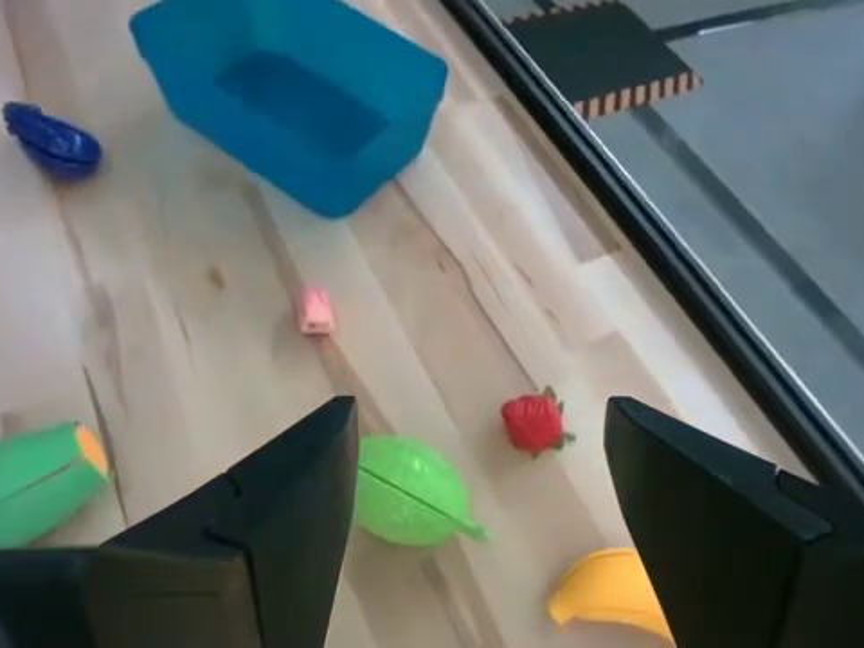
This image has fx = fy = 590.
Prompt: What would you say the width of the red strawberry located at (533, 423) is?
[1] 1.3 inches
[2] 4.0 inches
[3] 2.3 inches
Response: 1

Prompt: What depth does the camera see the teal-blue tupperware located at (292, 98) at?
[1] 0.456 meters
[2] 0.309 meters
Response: 1

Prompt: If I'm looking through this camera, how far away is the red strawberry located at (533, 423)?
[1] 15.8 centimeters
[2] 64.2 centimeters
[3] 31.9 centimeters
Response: 3

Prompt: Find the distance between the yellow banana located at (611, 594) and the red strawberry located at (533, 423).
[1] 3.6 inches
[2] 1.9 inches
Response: 1

